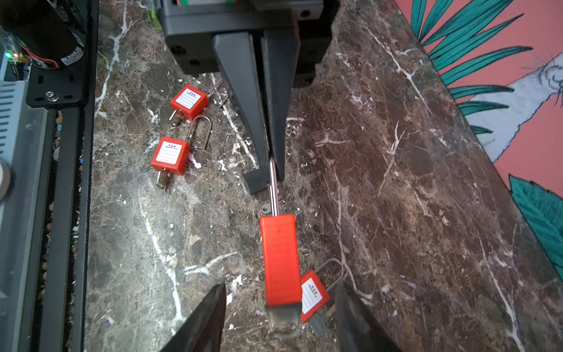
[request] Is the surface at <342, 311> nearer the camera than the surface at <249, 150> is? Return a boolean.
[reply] true
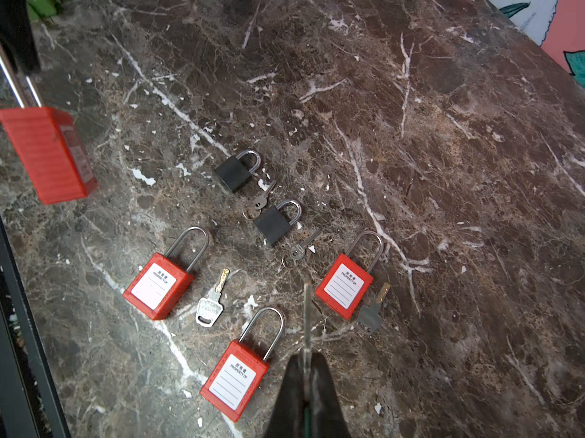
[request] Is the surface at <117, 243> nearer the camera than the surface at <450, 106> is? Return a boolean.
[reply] true
